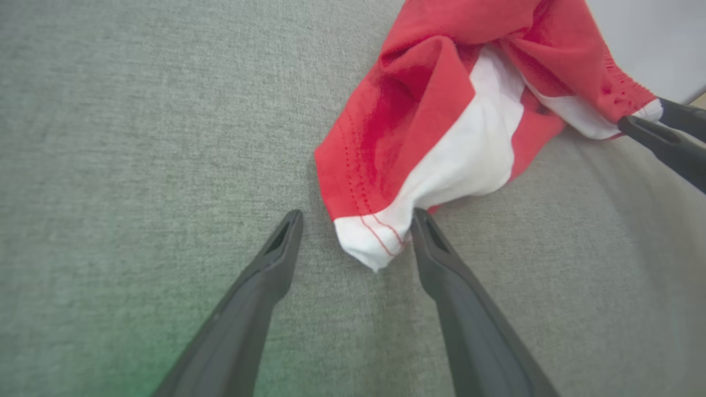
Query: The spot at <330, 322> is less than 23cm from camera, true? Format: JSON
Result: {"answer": true}
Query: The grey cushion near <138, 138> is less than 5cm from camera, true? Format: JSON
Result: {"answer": false}
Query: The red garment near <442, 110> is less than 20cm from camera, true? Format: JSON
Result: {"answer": true}
